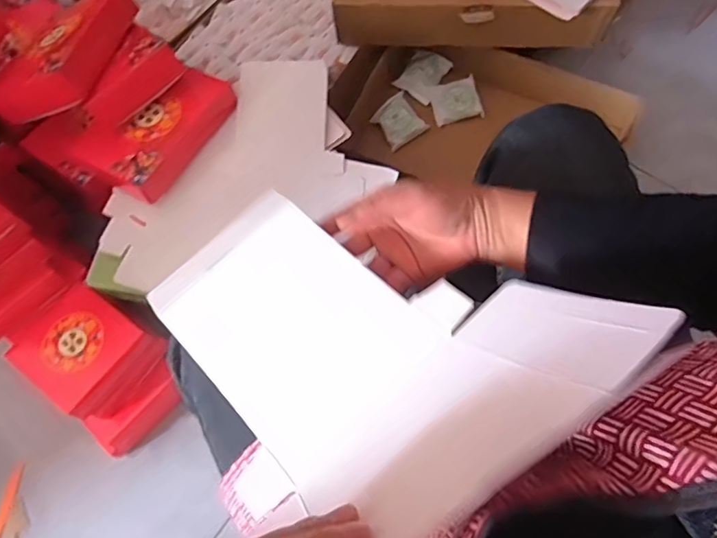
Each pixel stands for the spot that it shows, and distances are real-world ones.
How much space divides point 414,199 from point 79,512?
77.2 cm

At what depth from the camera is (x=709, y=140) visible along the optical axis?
0.989 metres

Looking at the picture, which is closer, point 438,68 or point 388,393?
point 388,393

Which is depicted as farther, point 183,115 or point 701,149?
point 701,149

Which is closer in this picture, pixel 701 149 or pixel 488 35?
pixel 488 35

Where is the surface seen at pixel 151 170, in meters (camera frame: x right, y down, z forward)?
(-0.262, -0.126, 0.684)

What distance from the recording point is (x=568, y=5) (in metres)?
0.808

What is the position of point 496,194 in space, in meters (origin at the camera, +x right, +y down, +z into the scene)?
(0.103, -0.055, 0.381)

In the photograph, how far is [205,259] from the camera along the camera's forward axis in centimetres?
39.8

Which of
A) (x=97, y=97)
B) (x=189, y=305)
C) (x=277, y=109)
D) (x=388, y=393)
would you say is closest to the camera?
(x=388, y=393)

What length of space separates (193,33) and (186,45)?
28 millimetres

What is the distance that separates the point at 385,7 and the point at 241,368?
0.700 m

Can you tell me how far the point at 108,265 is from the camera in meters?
0.698

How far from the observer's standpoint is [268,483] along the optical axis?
30.4 cm

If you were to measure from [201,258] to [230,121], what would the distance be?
41.6 cm

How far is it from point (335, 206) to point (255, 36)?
0.453 m

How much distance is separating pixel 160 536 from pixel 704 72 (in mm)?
1480

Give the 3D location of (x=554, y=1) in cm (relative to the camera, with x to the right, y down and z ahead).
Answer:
(31.5, -42.9, 81.7)

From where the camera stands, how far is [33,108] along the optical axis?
69.3 centimetres

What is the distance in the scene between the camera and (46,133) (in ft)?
2.375

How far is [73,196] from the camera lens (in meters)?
0.898

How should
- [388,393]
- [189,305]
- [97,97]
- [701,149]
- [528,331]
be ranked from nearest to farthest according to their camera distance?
1. [528,331]
2. [388,393]
3. [189,305]
4. [97,97]
5. [701,149]

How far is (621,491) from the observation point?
0.553ft
